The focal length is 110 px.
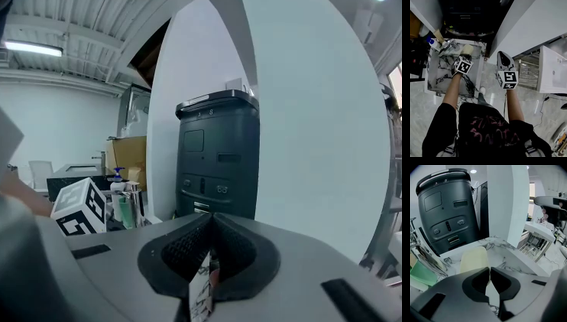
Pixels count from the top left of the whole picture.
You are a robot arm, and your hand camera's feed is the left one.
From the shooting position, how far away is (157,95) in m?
0.806

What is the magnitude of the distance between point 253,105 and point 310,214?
21.06 inches

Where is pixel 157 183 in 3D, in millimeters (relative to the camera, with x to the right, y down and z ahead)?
(-338, 179, 877)

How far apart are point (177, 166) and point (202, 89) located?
964 millimetres

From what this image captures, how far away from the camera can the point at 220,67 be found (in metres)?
1.493

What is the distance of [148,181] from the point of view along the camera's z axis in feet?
2.896

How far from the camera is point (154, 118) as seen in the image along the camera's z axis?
0.816 meters

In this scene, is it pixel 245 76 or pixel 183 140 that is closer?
pixel 183 140

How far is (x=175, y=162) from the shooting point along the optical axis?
0.995 metres

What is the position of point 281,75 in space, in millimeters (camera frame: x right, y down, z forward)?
(123, -135, 129)

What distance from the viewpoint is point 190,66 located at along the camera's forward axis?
1.021 meters

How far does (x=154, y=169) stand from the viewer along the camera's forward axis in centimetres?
85.1

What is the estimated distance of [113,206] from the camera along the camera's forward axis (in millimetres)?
374

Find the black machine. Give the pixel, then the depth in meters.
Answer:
[218,157], 0.571 meters

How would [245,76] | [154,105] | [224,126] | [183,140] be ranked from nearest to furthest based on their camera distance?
[224,126] < [183,140] < [154,105] < [245,76]

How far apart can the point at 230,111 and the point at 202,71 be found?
1062mm

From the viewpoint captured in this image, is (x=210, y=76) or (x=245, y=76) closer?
(x=210, y=76)

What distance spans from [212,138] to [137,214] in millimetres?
465
